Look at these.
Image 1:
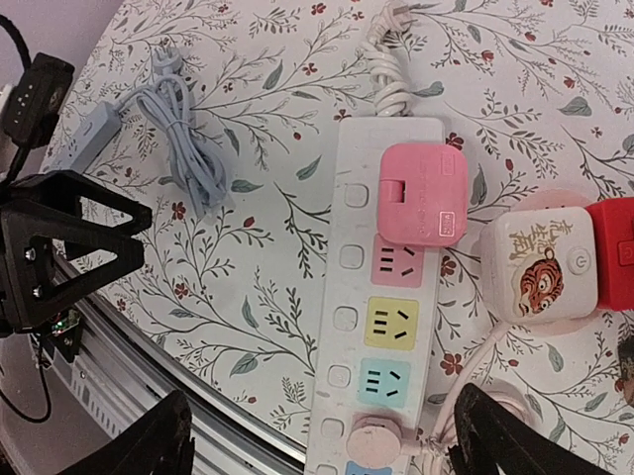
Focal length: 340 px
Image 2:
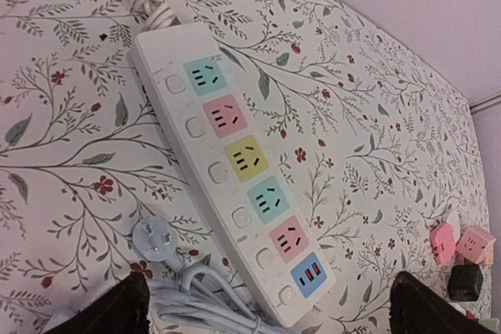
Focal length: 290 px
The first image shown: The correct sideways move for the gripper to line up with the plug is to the left.
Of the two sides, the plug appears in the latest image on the left.
